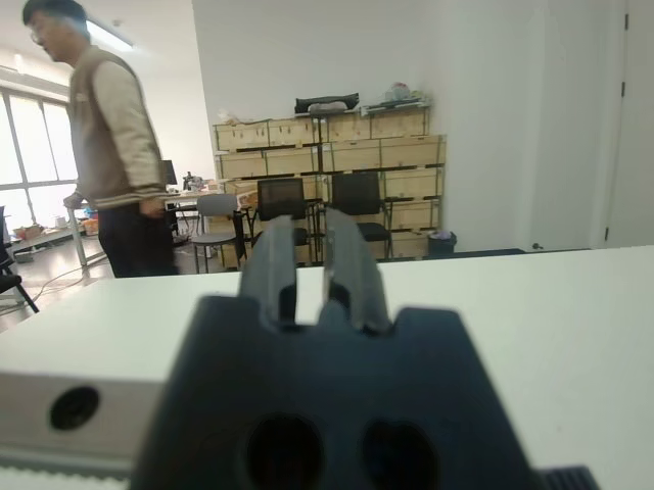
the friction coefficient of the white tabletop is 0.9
[request] how far past the spot at pixel 355,75 is the spot at pixel 180,60, depth-wise
(in feet) Leave out the unit.
[reply] 4.4
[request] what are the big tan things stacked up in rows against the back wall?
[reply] they look like wooden crates or boxes stacked on top of each other.
[request] Which of the spot at pixel 129,41 and the person near 112,153 is at the front, depth-wise?
[reply] person near 112,153
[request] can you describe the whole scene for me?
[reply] a dark gripper reaches out over a white table in a bright room with white walls. someone in a tan and cream jacket is on the left, near some windows. at the back there are chairs in front of stacked wooden boxes.
[request] In the actual world, the person near 112,153 is how far from the spot at pixel 255,104 (feet)? Leave out the unit.
[reply] 6.7
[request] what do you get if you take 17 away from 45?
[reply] you get 28
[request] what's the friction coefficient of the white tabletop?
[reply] the white tabletop's friction coefficient is 0.9.
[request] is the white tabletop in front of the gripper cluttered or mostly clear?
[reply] the white tabletop is mostly clear.
